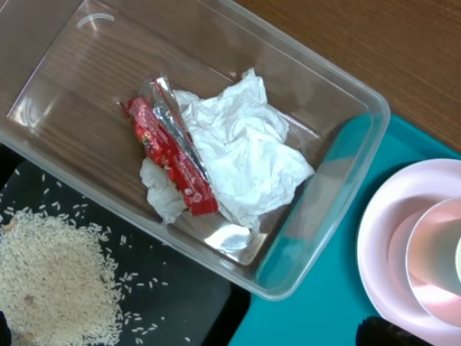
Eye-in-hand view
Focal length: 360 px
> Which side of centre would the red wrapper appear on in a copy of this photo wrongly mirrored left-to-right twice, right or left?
left
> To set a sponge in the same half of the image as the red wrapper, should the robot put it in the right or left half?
left
